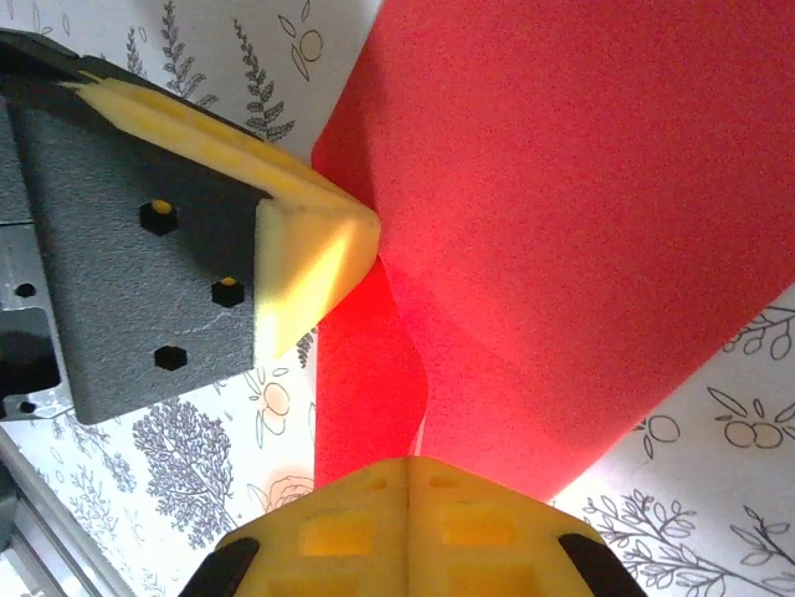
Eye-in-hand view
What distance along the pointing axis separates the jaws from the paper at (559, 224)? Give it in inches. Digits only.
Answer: 1.1
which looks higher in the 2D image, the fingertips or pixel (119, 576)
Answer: The fingertips
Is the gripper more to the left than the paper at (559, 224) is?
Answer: Yes
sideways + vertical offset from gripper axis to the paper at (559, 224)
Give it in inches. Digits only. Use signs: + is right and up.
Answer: (1.3, 1.7)
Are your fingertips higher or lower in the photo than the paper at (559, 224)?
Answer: Lower
